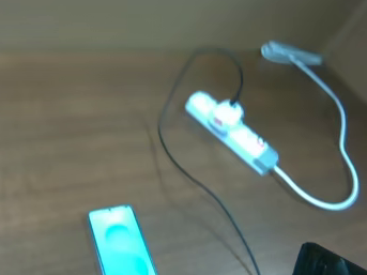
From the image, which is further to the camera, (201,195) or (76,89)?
(76,89)

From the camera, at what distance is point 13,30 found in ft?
2.035

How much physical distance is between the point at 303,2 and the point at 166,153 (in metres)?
0.589

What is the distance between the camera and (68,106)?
609 millimetres

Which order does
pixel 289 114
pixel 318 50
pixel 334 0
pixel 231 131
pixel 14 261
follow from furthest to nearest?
1. pixel 318 50
2. pixel 334 0
3. pixel 289 114
4. pixel 231 131
5. pixel 14 261

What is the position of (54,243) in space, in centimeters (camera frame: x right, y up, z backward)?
(-17.1, -14.1, -43.8)

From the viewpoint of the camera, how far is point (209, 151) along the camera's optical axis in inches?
26.26

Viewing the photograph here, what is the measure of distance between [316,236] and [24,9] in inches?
25.70

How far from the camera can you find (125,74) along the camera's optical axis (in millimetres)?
732

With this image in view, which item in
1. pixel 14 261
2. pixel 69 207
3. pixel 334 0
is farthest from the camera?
pixel 334 0

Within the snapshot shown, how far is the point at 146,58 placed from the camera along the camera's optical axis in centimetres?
79.7

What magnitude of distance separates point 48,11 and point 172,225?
45.1 cm

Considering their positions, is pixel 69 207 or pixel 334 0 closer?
pixel 69 207

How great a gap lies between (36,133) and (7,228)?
0.173 m

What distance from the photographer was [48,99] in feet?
1.968

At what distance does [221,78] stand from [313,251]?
0.780m

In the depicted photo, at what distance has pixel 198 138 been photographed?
68.1 cm

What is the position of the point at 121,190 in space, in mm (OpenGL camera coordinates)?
(-98, -84, -534)

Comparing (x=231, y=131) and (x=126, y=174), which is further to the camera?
(x=231, y=131)

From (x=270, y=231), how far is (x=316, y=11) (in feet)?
2.170

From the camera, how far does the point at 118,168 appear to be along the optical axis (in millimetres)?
561

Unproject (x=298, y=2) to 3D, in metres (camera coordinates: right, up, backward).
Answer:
(0.285, 0.342, -0.932)

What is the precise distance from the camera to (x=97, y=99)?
2.125ft
